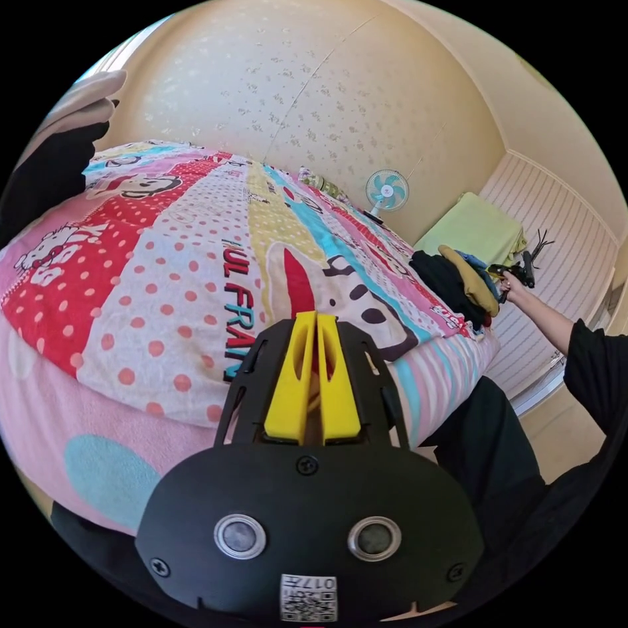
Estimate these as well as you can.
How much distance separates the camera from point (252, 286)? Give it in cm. 15.7 centimetres.
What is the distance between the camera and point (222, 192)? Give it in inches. 12.7 inches.
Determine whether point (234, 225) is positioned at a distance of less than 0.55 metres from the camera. Yes.
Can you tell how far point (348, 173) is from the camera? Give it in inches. 55.2 inches.
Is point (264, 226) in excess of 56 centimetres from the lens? No.
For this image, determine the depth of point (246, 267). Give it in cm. 17.1 centimetres.
